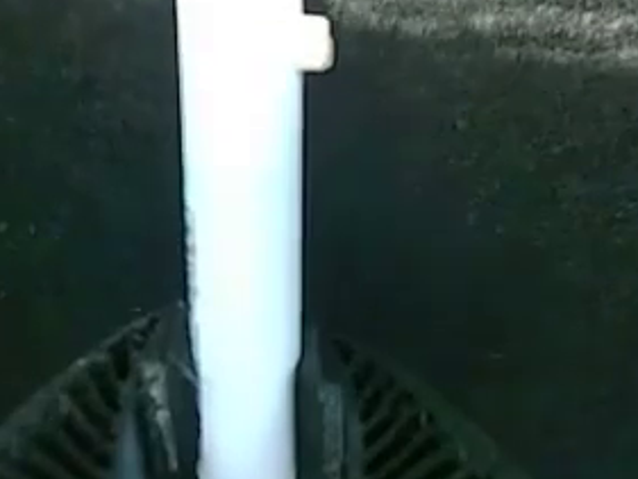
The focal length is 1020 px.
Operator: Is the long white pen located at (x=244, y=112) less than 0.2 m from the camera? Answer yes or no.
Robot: Yes.
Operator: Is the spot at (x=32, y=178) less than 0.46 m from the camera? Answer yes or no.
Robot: Yes.
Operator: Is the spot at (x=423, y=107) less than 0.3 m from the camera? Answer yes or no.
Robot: Yes.
